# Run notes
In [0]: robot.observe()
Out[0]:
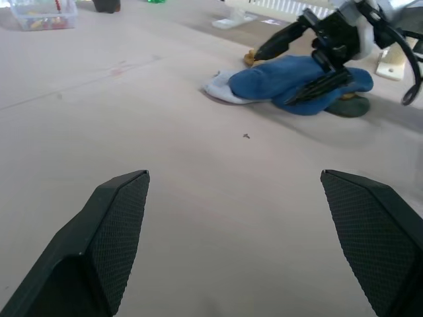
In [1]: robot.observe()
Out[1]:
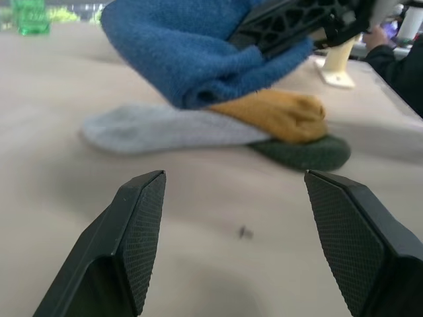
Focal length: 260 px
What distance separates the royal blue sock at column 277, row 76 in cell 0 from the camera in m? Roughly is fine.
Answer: The scene depth at the royal blue sock at column 277, row 76 in cell 0 is 0.32 m.
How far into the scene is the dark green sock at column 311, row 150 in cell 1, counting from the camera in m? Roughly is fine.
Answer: The range from the camera to the dark green sock at column 311, row 150 in cell 1 is 0.21 m.
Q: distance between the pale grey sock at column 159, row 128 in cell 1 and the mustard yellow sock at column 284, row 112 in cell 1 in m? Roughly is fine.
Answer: Between the pale grey sock at column 159, row 128 in cell 1 and the mustard yellow sock at column 284, row 112 in cell 1, the distance is 0.11 m.
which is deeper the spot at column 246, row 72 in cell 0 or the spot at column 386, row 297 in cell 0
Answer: Comparing the spot at column 386, row 297 in cell 0 and the spot at column 246, row 72 in cell 0, the more distant object is the spot at column 246, row 72 in cell 0.
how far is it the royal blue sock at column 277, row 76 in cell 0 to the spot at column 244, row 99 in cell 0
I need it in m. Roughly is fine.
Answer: In the real scene, the royal blue sock at column 277, row 76 in cell 0 and the spot at column 244, row 99 in cell 0 are separated by 0.05 m, point to point.
